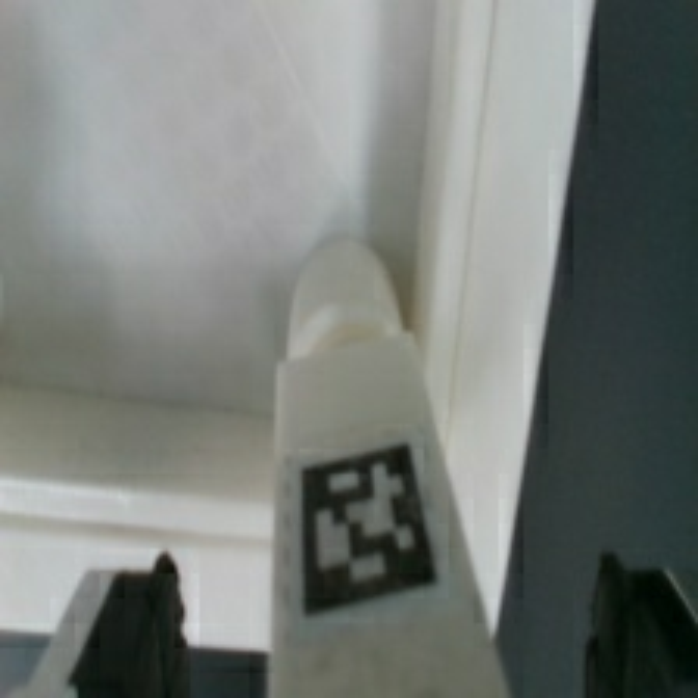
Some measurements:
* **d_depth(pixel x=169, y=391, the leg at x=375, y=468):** 6.2 centimetres.
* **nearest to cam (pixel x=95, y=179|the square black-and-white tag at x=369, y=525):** The square black-and-white tag at x=369, y=525.
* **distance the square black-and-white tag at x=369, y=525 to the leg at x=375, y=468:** 0.8 centimetres.
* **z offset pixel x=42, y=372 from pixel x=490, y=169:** 3.8 centimetres.
